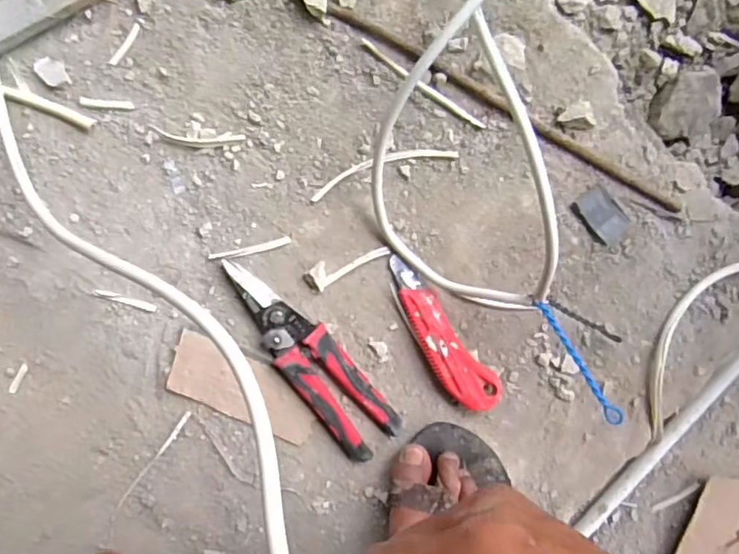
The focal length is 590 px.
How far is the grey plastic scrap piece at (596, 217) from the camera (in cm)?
52.8
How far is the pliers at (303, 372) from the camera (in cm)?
52.6
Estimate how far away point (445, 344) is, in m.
0.523
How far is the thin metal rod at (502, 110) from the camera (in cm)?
51.1
